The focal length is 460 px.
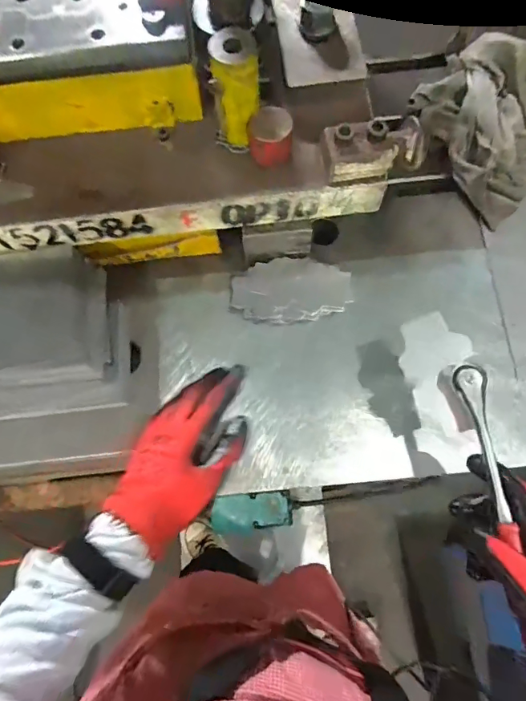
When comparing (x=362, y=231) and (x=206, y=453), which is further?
(x=362, y=231)

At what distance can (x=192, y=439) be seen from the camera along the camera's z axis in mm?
377

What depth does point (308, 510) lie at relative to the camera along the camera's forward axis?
1252 mm

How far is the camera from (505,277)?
1.810 ft

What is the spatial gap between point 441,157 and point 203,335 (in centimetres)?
38.5

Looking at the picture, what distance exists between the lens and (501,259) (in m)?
0.56

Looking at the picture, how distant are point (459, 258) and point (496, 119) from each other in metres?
0.17

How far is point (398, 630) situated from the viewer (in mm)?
1255

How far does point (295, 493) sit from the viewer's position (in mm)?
1258

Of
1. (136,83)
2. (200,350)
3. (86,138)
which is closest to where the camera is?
(136,83)

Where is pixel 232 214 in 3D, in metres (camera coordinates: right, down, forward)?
(-0.031, -0.138, 0.470)

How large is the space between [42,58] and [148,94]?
91mm

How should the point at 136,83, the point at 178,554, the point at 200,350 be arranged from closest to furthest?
the point at 136,83 → the point at 200,350 → the point at 178,554

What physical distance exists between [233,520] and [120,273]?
0.79 meters

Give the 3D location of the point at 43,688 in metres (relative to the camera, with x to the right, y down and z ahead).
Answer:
(-0.143, 0.220, 0.302)

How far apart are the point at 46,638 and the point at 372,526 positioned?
1114 mm

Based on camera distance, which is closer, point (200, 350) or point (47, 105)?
point (47, 105)

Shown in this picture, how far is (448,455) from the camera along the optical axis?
1.611ft

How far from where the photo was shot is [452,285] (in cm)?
56.5

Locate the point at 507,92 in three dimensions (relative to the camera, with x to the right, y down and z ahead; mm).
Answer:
(309, -326, 586)

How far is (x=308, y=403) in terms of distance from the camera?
1.719ft

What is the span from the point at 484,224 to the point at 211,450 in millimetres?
431

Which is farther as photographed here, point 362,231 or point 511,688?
point 362,231
